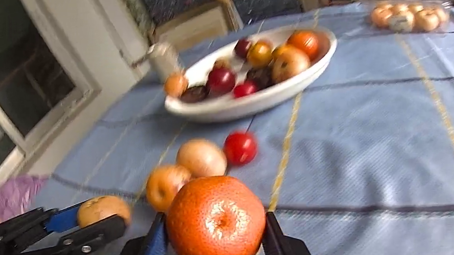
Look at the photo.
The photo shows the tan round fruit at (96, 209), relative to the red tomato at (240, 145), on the left.
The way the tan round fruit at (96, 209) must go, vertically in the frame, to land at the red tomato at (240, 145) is up.
